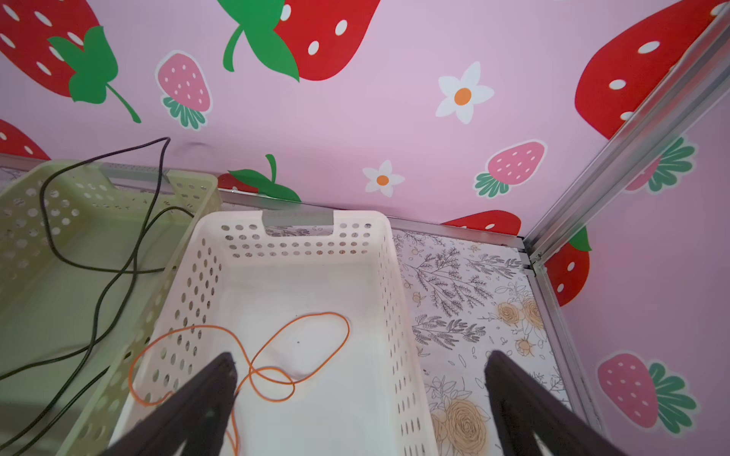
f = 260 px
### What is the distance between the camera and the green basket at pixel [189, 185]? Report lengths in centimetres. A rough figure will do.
32 cm

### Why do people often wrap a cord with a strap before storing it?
To keep it from tangling

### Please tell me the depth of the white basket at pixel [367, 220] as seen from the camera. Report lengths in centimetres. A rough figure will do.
30 cm

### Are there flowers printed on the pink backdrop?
Yes, there are white flowers with orange centers on it.

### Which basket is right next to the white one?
The pale green basket

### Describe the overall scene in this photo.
A white plastic basket and a pale green one sit side by side, with an orange cord in the white one and black cables in and over the green one. They rest on a surface printed with flowers and leaves. Pink panels decorated with strawberries and flowers stand behind and to the right, and dark gripper fingers blur into view at the bottom.

